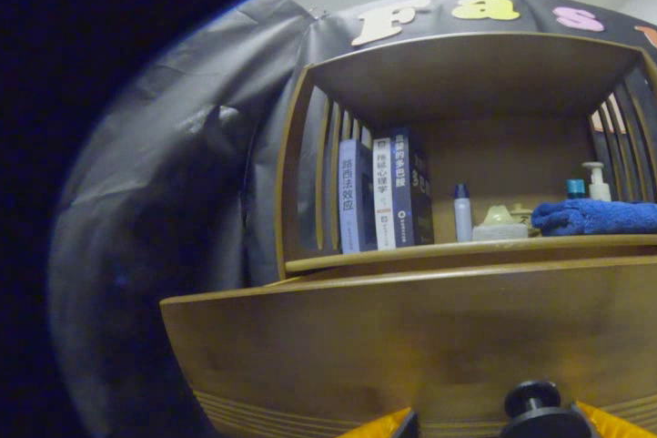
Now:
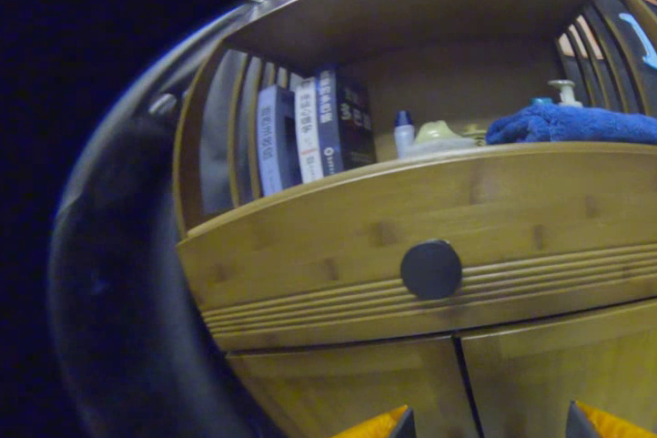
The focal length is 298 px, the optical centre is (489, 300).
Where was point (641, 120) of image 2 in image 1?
[653, 210]
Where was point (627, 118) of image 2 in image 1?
[642, 210]
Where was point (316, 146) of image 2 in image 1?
[390, 207]
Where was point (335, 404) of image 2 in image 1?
hidden
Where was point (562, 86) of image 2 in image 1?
[593, 168]
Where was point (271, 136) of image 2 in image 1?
[352, 189]
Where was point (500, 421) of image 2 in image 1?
out of view
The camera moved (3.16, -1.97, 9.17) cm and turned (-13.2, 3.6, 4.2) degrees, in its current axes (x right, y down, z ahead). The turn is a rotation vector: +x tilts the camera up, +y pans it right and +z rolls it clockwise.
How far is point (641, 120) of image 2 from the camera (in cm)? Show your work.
Same point in image 1: (653, 210)
Lens distortion: too large to triangulate
Depth by eye ≈ 22.3 cm
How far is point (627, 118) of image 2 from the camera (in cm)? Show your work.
Same point in image 1: (642, 210)
Lens distortion: too large to triangulate
Depth by eye ≈ 21.9 cm
